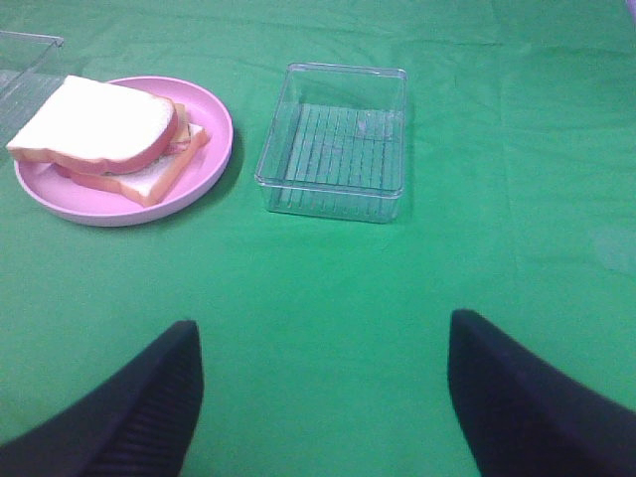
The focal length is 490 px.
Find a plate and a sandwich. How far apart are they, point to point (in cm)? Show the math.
Plate: at (80, 204), depth ≈ 46.8 cm
Sandwich: at (120, 139), depth ≈ 46.7 cm
Offset across the image ≈ 7.1 cm
Depth offset = 46.8 - 46.7 = 0.1 cm
Total distance = √(offset across the image² + depth offset²) = √(7.1² + 0.1²) = 7.1 cm
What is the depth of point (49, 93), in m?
0.588
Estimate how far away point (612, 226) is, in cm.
46.7
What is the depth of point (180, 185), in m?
0.490
